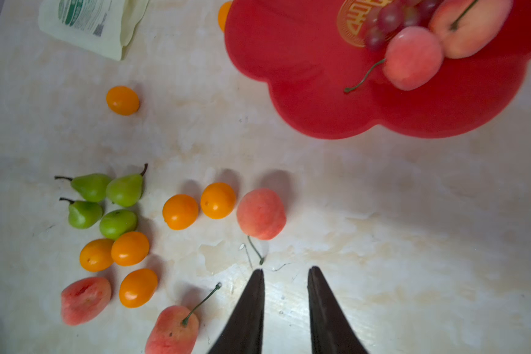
What move in the plane normal to the approach direction makes the tool tip face the red flower-shaped bowl at pixel 317,82 head-on?
A) left: 0.032m, then up: 0.063m B) right: 0.032m, then down: 0.063m C) right: 0.032m, then up: 0.063m D) left: 0.032m, then down: 0.063m

C)

What is the fingertip distance to the white pouch at pixel 92,15?
A) 0.846m B) 3.430m C) 0.420m D) 1.704m

C)

how far ahead of the gripper tips is the red flower-shaped bowl at pixel 317,82 along its axis
A) 0.095m B) 0.141m

B)

The loose peach at pixel 261,214 left of the gripper?
A) No B) Yes

B)

